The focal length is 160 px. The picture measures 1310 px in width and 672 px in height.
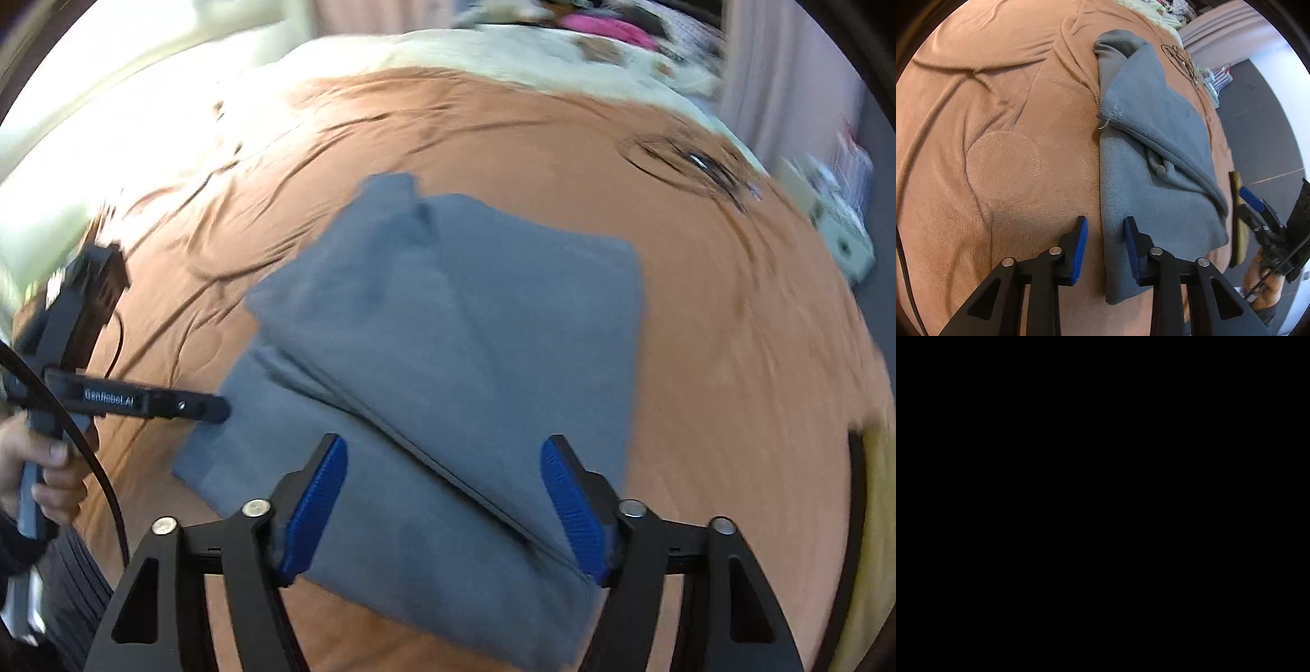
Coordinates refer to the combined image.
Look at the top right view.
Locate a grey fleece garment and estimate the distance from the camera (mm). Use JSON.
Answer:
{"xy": [1154, 165], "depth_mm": 140}

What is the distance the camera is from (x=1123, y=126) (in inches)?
4.57

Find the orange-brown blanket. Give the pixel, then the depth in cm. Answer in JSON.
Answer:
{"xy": [1005, 129], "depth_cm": 9.4}

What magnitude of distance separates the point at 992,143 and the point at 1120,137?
9.9cm

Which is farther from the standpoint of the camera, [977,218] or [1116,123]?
[1116,123]

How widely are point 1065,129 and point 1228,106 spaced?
1817 millimetres

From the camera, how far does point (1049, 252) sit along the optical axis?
0.072m

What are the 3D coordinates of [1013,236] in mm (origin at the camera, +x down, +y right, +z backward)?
(37, -57, -84)

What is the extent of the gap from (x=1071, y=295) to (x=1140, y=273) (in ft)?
0.217

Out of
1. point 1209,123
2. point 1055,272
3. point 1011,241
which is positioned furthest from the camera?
point 1209,123

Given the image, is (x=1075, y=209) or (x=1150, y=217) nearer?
(x=1075, y=209)

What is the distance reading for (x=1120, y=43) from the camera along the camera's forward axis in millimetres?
173

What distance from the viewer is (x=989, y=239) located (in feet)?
0.242

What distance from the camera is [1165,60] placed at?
1.271ft

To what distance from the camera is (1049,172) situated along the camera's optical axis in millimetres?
109

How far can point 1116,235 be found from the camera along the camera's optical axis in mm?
112

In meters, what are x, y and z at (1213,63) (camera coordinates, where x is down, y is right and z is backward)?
(-1.175, 1.124, -1.011)

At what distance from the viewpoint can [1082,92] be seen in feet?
0.474

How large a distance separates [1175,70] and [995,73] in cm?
53.6
